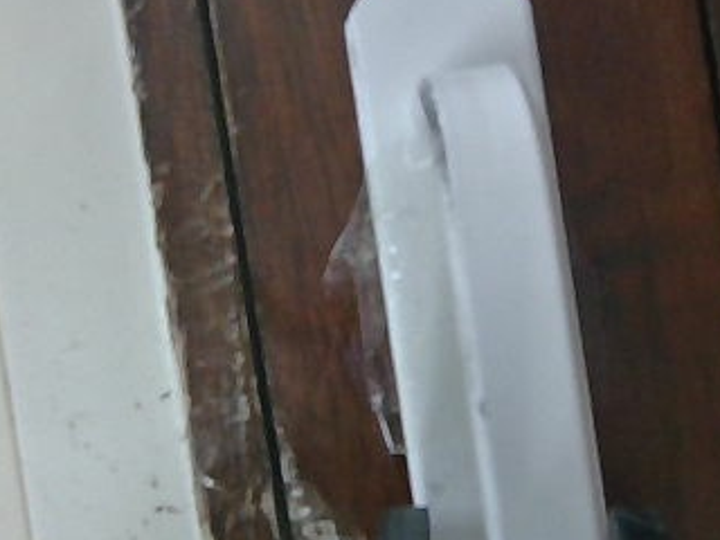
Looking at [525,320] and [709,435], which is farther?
[709,435]

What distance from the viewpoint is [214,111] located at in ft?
0.56

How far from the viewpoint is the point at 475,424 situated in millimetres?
131

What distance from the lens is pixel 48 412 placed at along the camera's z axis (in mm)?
174

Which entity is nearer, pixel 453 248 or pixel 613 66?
pixel 453 248

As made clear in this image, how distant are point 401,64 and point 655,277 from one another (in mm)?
53

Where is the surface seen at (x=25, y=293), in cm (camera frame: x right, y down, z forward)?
(-5.4, 0.4, 17.5)

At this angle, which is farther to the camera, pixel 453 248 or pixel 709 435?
pixel 709 435

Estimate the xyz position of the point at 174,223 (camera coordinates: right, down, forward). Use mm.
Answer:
(-29, -7, 170)

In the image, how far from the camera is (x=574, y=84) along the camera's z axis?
169mm

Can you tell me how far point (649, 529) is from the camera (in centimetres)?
13.8

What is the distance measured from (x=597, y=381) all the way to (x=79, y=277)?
0.09 m

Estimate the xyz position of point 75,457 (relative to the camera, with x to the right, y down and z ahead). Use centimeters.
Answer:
(-4.6, 3.0, 17.4)

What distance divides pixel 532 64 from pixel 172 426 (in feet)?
0.27

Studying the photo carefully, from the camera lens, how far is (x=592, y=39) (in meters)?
0.17

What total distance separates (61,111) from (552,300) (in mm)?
90

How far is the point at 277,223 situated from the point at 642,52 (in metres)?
0.07

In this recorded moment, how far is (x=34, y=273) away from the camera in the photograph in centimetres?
17.5

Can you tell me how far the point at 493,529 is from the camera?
0.427ft

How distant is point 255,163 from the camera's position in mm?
169
